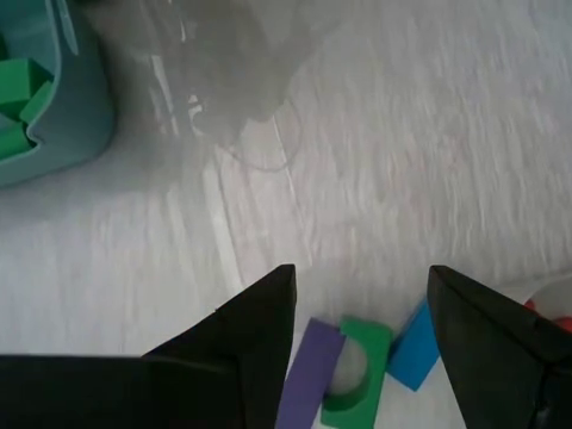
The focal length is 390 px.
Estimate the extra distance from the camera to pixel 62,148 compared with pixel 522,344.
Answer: Roughly 7.1 in.
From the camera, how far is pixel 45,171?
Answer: It's roughly 10.6 in from the lens.
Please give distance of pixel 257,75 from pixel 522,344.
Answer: Straight line: 10.4 in.
